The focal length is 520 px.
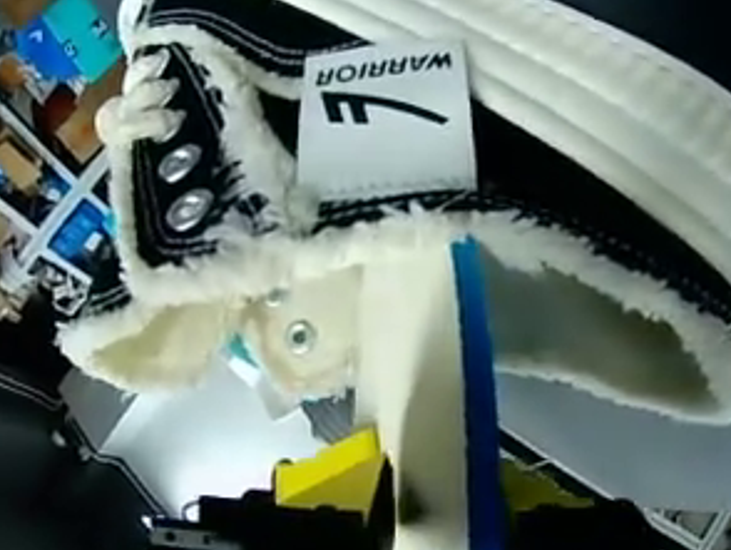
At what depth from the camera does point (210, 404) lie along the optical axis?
3621mm

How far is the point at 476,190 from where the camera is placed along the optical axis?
0.309ft

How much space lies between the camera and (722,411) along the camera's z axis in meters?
0.094

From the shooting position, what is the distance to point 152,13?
0.149 m

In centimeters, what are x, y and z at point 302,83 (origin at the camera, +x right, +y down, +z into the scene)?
(-1.5, -4.4, 11.4)

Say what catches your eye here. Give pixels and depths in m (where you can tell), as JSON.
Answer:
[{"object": "insole", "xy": [433, 441]}, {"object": "shoe", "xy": [595, 145], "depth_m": 0.087}]

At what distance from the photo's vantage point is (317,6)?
11.4 centimetres

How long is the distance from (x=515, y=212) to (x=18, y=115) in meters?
2.902

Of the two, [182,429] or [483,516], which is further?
[182,429]

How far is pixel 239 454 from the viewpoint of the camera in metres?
3.437

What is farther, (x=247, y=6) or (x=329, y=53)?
(x=247, y=6)

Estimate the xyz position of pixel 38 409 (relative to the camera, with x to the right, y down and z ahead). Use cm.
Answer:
(-274.3, 111.5, 362.9)

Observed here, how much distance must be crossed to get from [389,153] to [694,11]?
0.221 feet

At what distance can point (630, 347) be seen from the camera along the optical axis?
11.3cm

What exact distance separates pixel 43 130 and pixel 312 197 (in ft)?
9.571

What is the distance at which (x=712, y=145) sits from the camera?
8.2 cm

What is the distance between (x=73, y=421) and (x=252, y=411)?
166.4 cm
